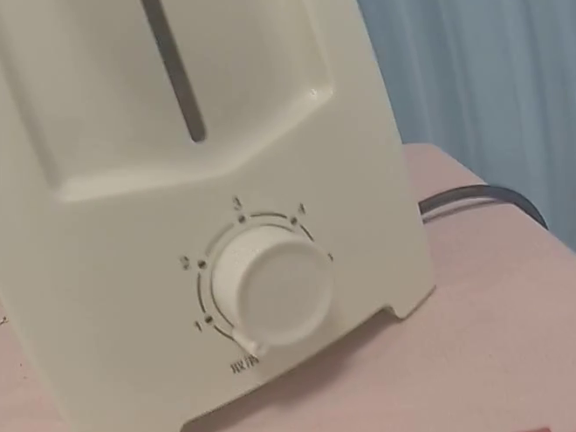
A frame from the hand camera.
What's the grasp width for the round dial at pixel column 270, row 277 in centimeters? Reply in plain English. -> The round dial at pixel column 270, row 277 has a width of 3.3 centimetres.
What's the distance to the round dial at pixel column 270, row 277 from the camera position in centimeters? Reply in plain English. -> The depth of the round dial at pixel column 270, row 277 is 11.3 centimetres.
